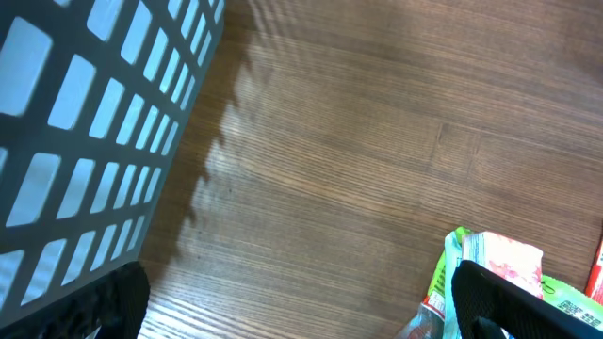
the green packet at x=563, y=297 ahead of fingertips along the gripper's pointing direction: 4.3 in
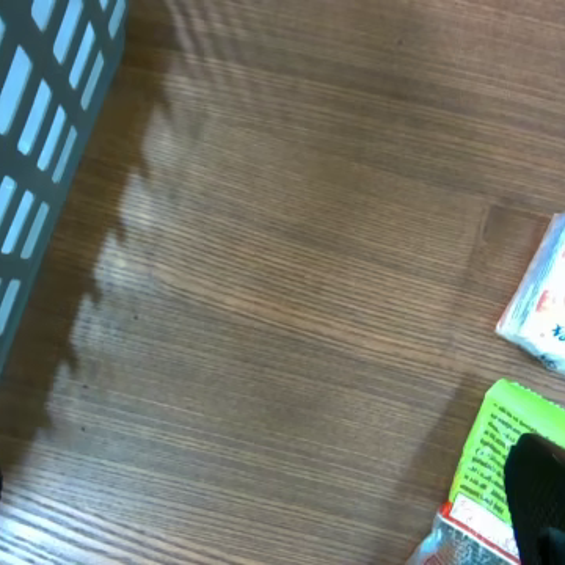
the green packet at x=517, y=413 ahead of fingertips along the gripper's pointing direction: 5.0 in
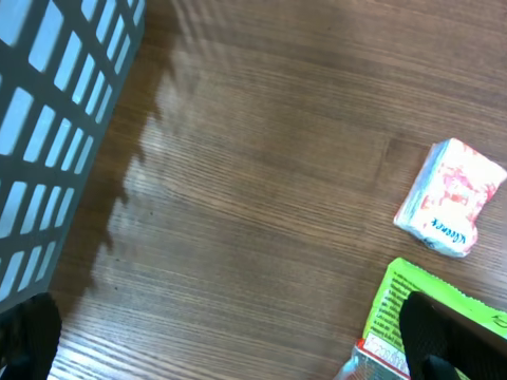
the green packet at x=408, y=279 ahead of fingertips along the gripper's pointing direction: 5.1 in
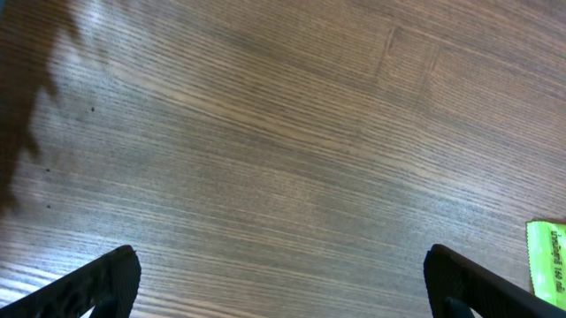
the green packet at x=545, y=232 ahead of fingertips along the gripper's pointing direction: 4.1 in
